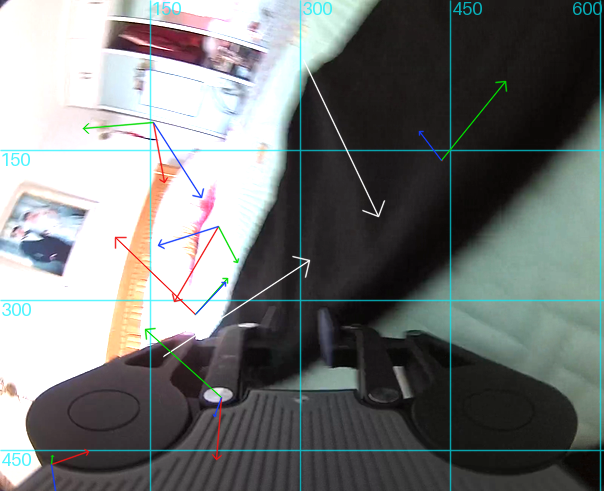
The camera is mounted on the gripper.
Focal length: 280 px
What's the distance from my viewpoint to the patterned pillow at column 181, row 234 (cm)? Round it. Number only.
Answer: 142
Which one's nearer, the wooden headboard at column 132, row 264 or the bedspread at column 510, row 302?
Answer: bedspread
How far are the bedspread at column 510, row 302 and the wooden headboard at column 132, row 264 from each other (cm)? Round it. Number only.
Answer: 194
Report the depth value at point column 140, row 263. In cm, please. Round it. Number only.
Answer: 163
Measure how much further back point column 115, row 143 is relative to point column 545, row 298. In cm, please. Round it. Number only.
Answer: 204
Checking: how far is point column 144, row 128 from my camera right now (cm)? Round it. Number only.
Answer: 237
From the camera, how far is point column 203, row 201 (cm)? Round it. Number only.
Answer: 159
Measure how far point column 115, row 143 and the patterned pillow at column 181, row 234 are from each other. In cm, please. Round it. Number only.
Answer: 163
